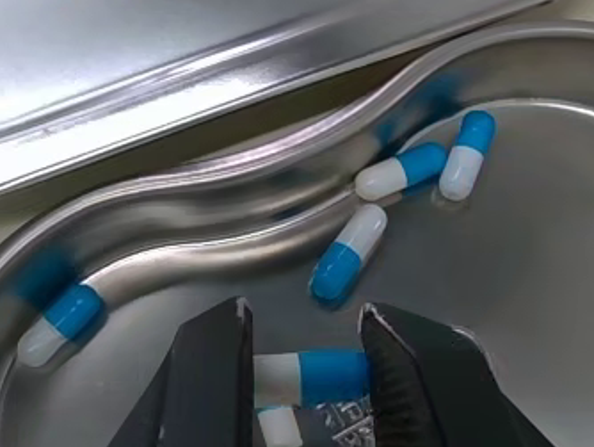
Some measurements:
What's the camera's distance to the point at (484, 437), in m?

0.068 meters

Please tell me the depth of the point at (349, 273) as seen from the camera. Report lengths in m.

0.144 meters

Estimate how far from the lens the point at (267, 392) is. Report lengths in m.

0.099 meters

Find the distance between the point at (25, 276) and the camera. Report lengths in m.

0.130 meters

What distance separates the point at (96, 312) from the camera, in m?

0.141 meters

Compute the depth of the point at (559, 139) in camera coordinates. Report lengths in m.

0.160 meters

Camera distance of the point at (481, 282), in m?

0.148 meters

